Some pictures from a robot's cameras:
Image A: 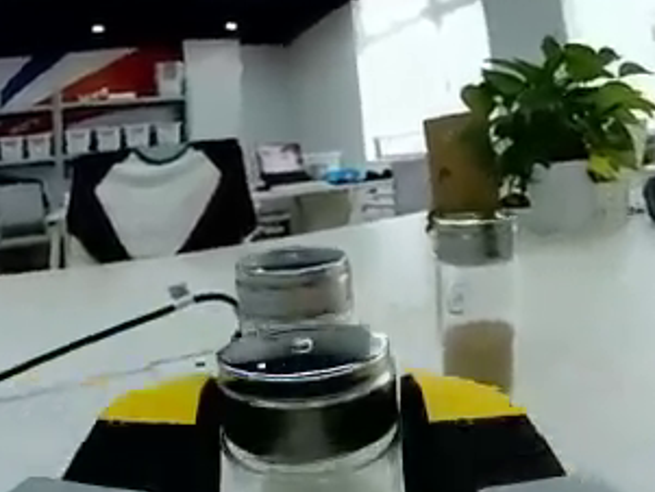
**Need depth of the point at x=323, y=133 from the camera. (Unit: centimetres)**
494.1 cm.

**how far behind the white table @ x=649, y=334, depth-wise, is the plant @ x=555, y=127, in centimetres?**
42.4 cm.

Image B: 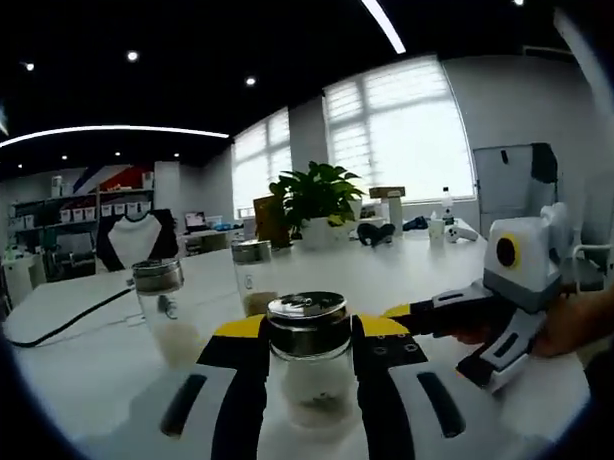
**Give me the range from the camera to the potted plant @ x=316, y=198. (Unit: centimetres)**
83.5 cm.

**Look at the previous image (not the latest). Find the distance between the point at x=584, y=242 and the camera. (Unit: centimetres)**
66.2 cm.

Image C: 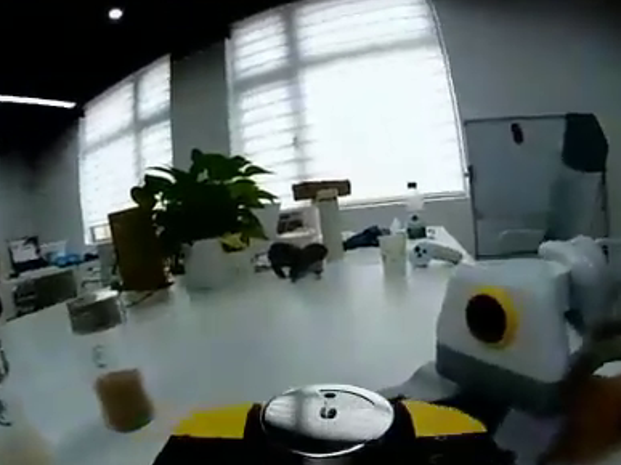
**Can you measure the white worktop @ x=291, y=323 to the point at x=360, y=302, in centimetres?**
13.2 cm.

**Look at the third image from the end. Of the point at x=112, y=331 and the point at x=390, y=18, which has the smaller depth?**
The point at x=112, y=331.

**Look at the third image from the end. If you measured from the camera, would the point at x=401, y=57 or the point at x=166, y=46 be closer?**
The point at x=401, y=57.

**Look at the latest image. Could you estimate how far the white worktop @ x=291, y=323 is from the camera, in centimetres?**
50.5 cm.

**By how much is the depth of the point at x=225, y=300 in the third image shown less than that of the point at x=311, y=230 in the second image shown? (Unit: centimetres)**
12.4 cm.

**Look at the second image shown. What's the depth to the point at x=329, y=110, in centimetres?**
253.4 cm.

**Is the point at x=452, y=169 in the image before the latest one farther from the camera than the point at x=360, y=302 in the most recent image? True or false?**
True.

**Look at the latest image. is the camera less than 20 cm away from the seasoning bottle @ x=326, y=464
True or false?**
True.

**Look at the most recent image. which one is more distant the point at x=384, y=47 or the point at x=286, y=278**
The point at x=384, y=47.

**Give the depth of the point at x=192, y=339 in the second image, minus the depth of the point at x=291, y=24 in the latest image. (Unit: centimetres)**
-220.8 cm.

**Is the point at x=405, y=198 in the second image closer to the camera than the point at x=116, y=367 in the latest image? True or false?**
False.

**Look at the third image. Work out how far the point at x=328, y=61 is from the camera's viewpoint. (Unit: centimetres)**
230.9 cm.

